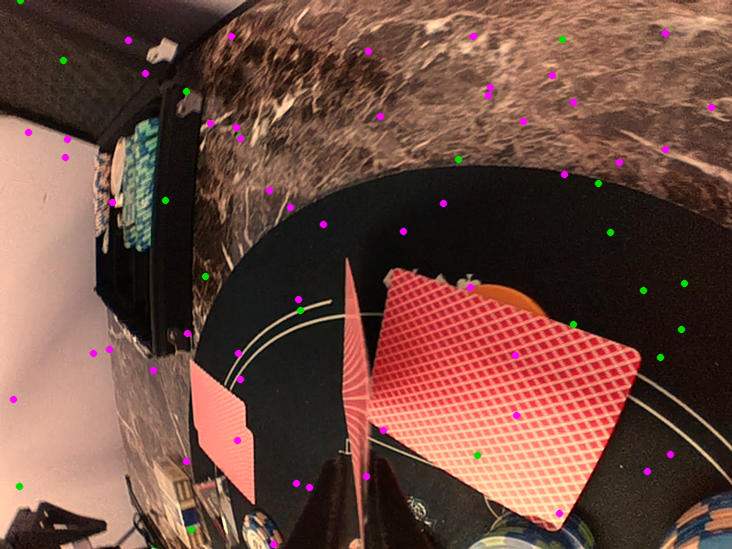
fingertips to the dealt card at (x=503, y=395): 44 mm to the right, 7 mm up, 21 mm forward.
